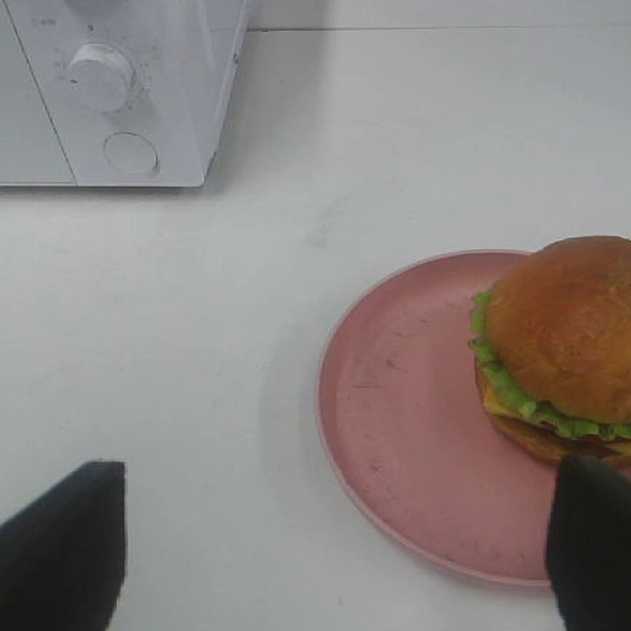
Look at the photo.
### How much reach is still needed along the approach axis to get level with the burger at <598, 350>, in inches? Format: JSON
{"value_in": 7.6}

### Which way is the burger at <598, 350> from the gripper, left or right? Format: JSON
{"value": "right"}

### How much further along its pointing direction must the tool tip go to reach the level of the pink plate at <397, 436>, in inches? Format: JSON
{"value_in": 9.7}

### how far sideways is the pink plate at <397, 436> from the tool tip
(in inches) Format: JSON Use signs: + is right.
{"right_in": 1.5}

